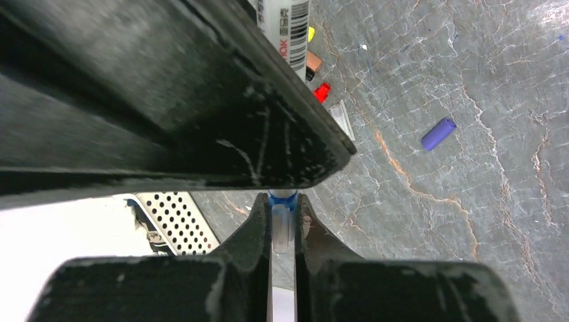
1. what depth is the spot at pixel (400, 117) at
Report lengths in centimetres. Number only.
26.4
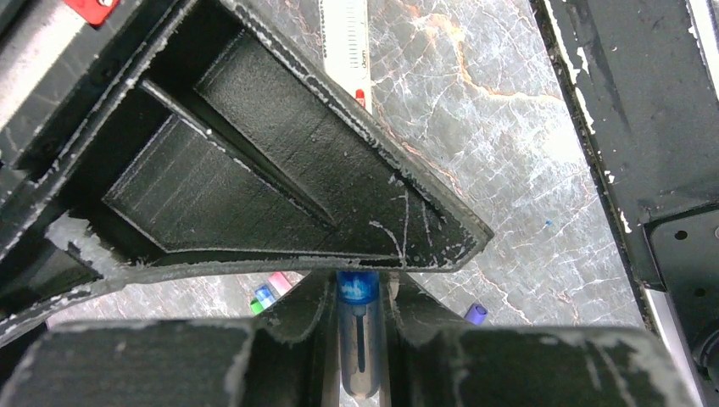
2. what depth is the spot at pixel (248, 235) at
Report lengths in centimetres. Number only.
8.6
